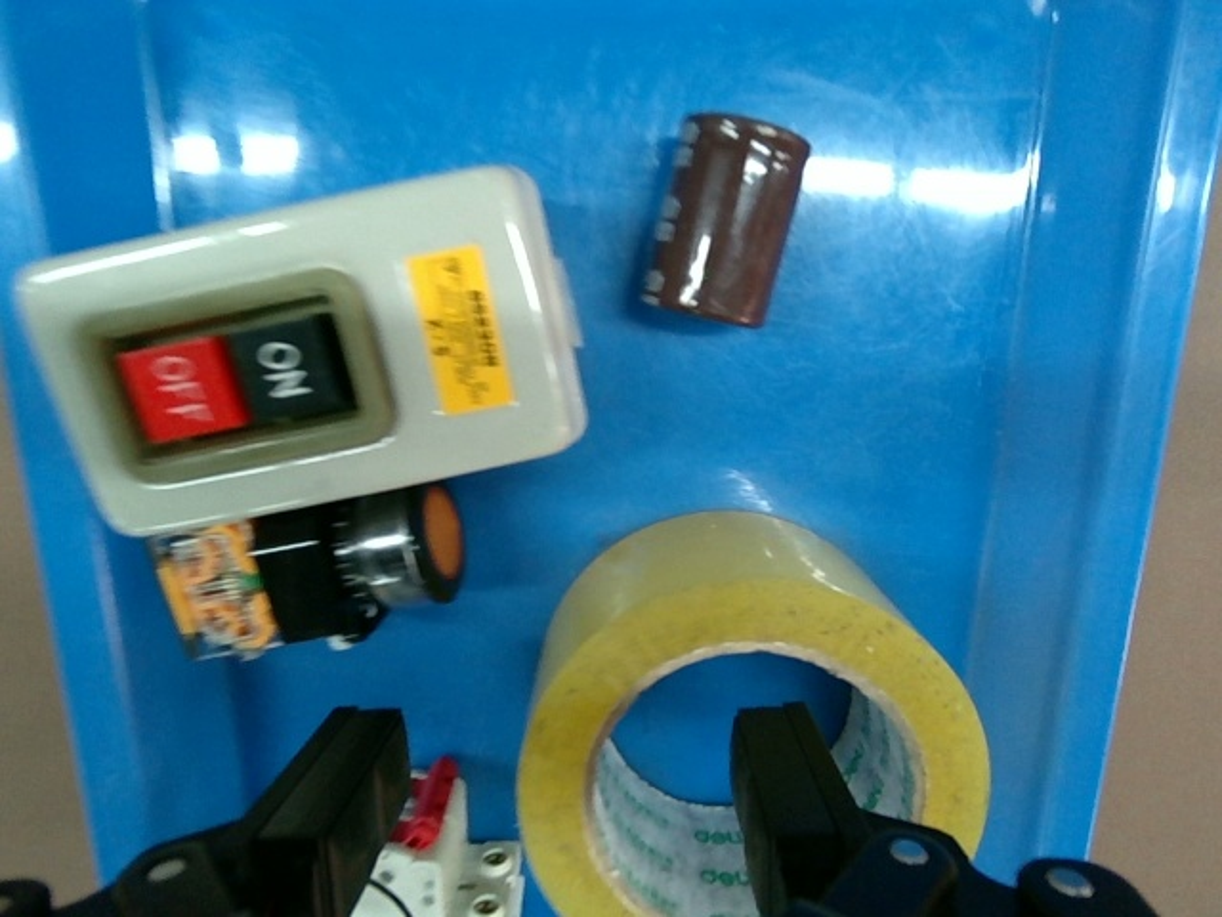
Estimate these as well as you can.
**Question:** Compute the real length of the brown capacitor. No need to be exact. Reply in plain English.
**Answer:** 4 centimeters.

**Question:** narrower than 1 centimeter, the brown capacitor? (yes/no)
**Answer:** No.

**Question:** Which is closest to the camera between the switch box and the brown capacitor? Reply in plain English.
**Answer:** The switch box is nearer.

